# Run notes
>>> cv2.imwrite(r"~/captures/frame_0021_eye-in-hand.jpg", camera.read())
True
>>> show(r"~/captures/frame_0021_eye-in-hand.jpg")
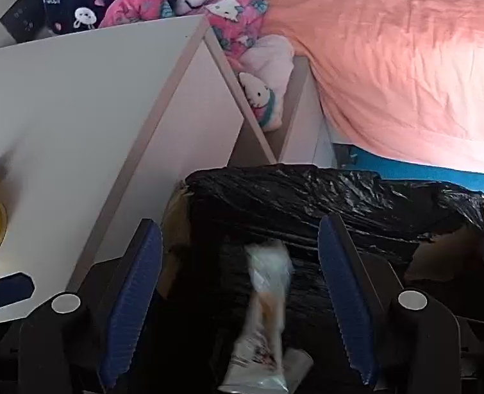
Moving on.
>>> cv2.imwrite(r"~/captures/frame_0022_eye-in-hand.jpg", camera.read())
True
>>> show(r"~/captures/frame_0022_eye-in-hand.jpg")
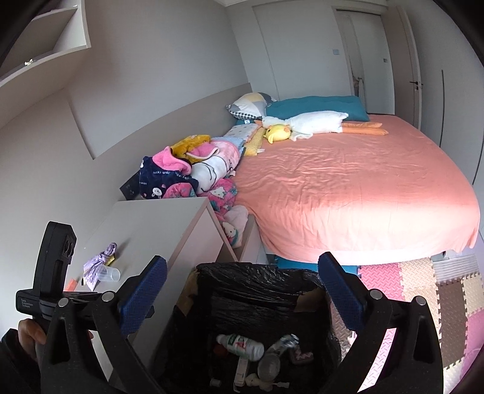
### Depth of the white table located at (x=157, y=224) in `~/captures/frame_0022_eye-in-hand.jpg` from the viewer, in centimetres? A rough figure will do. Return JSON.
{"value_cm": 47}

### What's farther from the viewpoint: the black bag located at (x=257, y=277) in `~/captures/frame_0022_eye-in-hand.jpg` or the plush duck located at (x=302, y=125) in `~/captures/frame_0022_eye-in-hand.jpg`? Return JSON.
{"value": "plush duck"}

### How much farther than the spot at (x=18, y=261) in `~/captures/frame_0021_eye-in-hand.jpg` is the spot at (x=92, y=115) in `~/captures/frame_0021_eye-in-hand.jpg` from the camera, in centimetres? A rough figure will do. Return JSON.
{"value_cm": 7}

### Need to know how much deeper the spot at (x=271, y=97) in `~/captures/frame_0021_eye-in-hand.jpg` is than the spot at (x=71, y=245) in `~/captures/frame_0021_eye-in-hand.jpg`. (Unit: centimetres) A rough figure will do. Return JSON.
{"value_cm": 35}

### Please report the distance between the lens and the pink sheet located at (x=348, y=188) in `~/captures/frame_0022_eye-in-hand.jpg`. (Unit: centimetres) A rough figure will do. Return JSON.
{"value_cm": 81}

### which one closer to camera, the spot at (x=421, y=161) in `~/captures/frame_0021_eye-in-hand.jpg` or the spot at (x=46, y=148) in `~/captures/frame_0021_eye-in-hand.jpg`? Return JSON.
{"value": "spot at (x=46, y=148) in `~/captures/frame_0021_eye-in-hand.jpg`"}

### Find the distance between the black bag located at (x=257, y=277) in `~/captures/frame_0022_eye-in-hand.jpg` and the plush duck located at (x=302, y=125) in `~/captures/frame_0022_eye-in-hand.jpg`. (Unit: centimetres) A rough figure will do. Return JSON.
{"value_cm": 136}

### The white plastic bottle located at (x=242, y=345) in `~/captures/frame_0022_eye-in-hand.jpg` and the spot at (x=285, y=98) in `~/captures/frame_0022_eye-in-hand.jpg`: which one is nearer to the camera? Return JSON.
{"value": "white plastic bottle located at (x=242, y=345) in `~/captures/frame_0022_eye-in-hand.jpg`"}

